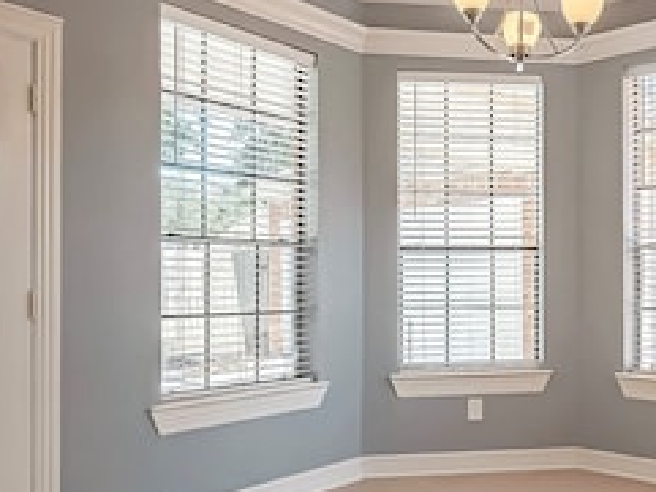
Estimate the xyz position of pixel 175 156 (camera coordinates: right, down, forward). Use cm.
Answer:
(-66, -42, 376)

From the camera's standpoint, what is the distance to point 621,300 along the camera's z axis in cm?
421

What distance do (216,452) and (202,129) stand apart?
5.11 ft

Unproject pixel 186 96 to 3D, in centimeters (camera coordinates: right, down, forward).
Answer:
(-62, -71, 379)

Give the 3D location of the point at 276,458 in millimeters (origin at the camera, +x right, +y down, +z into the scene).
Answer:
(-224, 1090, 4116)

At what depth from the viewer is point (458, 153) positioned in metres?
4.49

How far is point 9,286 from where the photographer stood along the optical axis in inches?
128

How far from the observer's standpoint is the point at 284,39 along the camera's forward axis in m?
4.17

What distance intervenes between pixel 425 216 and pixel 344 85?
0.89 meters

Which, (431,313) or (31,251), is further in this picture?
(431,313)

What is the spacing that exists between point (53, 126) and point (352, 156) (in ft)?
5.41

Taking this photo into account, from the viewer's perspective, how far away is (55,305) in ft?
11.0

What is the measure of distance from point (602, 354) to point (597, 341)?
9 cm

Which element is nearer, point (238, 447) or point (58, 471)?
point (58, 471)

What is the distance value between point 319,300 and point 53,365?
1.42m

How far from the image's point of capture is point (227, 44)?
3.99 meters

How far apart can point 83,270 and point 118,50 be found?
96 cm

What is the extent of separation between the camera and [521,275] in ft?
14.7

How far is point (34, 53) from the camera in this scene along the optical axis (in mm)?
3305

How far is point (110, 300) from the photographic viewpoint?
11.6ft
